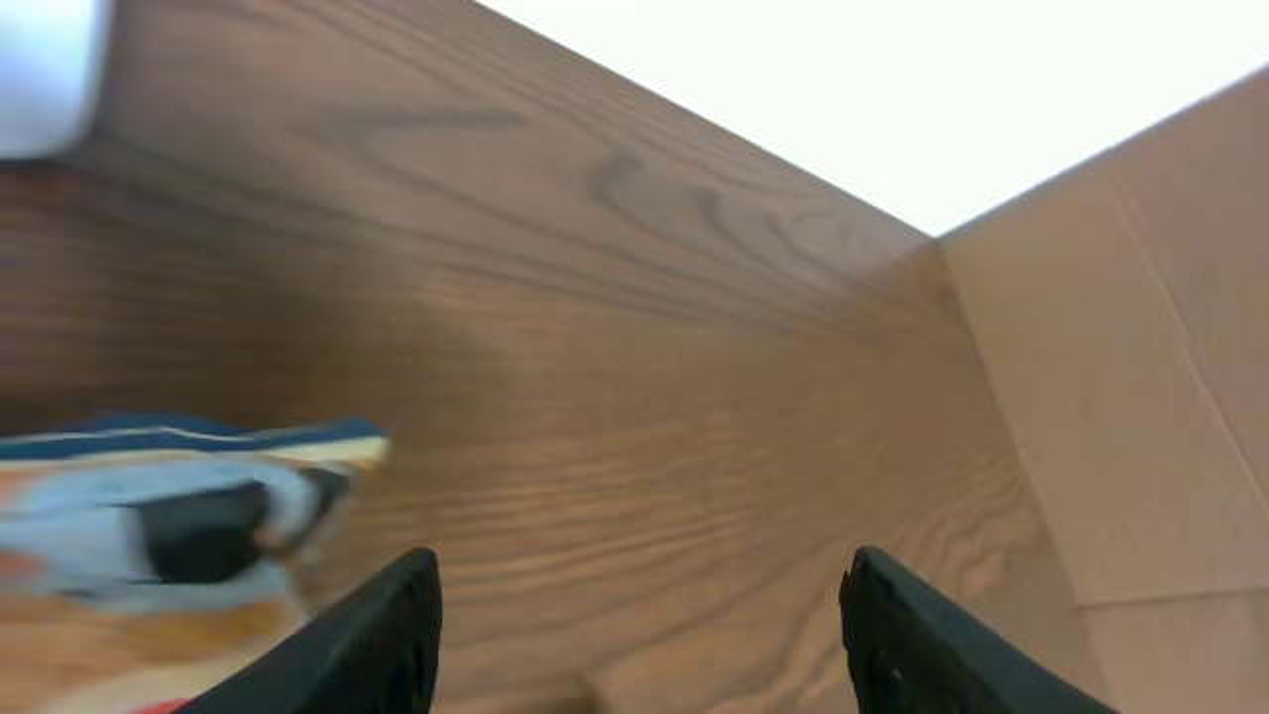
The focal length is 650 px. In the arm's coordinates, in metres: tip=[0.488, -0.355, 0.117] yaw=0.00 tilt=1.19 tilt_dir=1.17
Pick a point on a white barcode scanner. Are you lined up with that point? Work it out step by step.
White barcode scanner: at (40, 72)
Going straight down, the gripper lands at: (308, 658)
Error right in the picture ≈ -0.104 m
Error up in the picture ≈ 0.107 m
Picture right, in the arm's axes = (cos(yaw), sin(yaw)) = (cos(0.00), sin(0.00)) = (1.000, 0.000)
Picture up, in the arm's axes = (-sin(yaw), cos(yaw)) = (0.000, 1.000)
Move = error right × picture right + error up × picture up = -0.104 × (1.000, 0.000) + 0.107 × (0.000, 1.000) = (-0.104, 0.107) m
Goal = tip + move = (0.488, -0.355) + (-0.104, 0.107) = (0.384, -0.248) m
Length of the move = √((-0.104)² + 0.107²) = 0.149 m
Lined up (within 0.02 m)? 0.149 ≥ 0.02, so no
